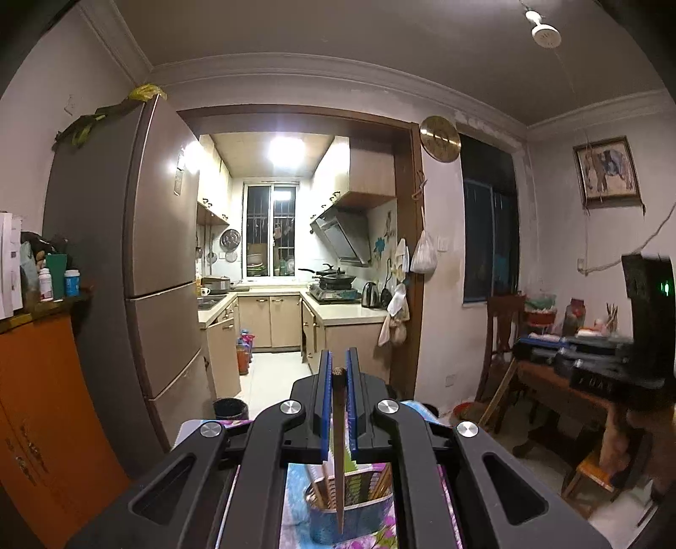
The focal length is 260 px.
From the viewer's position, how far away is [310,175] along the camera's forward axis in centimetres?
333.9

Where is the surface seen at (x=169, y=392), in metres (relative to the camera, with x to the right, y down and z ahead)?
(-0.630, 0.396, 0.775)

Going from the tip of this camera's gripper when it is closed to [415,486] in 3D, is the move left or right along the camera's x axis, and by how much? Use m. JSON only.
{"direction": "right", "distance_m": 0.020}

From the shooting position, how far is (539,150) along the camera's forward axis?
64.33 inches

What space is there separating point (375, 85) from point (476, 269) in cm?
153.3

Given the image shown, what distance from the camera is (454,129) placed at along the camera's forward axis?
1488mm

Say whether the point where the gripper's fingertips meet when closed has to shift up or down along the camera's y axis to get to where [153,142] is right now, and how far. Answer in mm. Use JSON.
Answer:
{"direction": "up", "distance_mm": 524}

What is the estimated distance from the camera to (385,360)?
6.260 feet

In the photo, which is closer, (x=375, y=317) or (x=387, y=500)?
(x=387, y=500)

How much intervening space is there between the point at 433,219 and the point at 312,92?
3.709 ft

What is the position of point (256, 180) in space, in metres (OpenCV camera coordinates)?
(-1.141, -1.509, 3.343)

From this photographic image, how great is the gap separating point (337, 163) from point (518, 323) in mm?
2024

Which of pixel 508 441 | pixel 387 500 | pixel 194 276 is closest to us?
pixel 387 500

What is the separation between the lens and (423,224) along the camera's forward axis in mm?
1541

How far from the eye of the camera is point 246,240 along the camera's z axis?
3460mm

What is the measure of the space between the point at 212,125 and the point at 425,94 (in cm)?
149.1

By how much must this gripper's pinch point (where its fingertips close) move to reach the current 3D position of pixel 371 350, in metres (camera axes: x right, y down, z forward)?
(0.250, 0.427, 1.732)

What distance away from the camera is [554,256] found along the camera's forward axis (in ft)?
5.586

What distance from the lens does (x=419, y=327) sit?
5.285 feet

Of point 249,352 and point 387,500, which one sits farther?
point 249,352

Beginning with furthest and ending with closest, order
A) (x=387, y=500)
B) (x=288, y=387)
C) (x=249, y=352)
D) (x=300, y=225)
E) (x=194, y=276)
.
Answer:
(x=300, y=225), (x=249, y=352), (x=288, y=387), (x=194, y=276), (x=387, y=500)

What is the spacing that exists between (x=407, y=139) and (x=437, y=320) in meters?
1.251

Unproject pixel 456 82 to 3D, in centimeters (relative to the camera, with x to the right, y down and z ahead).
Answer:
(88.1, -152.3, 132.3)

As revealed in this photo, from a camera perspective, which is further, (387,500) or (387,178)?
(387,178)

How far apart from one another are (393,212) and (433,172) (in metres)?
0.474

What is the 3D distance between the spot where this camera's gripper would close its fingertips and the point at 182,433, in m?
0.725

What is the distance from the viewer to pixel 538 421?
137.0cm
